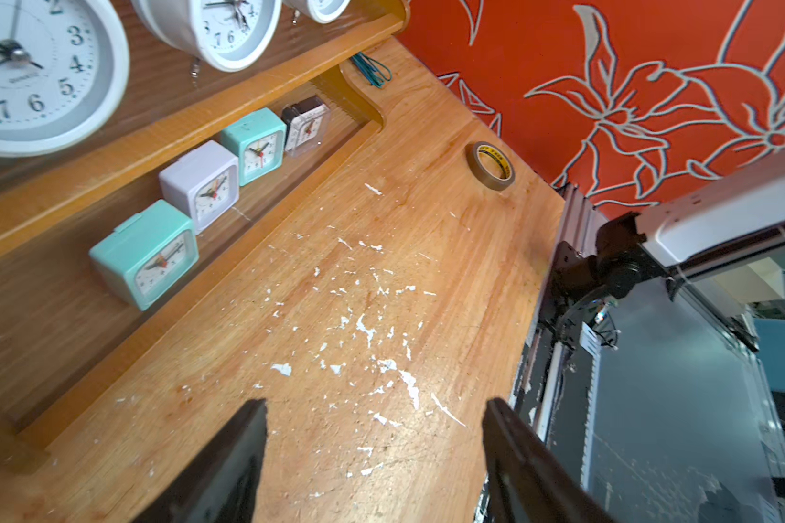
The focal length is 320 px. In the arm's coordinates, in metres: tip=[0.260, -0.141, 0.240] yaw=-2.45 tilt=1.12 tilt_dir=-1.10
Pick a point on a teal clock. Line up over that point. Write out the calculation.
Teal clock: pixel (147, 253)
Going straight down, the gripper lands at: (259, 447)
Gap right in the picture ~ -0.108 m
Gap up in the picture ~ 0.105 m
Picture right, in the arm's axes = (cos(yaw), sin(yaw)) = (cos(-2.45), sin(-2.45)) = (-0.770, -0.638)
Picture up, in the arm's axes = (-sin(yaw), cos(yaw)) = (0.638, -0.770)
Move = gap right * picture right + gap up * picture up = -0.108 * (-0.770, -0.638) + 0.105 * (0.638, -0.770) = (0.150, -0.012) m
Goal = tip + move = (0.260, -0.141) + (0.150, -0.012) = (0.410, -0.153) m
Length of the move = sqrt(0.150**2 + (-0.012)**2) = 0.150 m
Lined up before the move (within 0.02 m)? 0.150 >= 0.02, so no
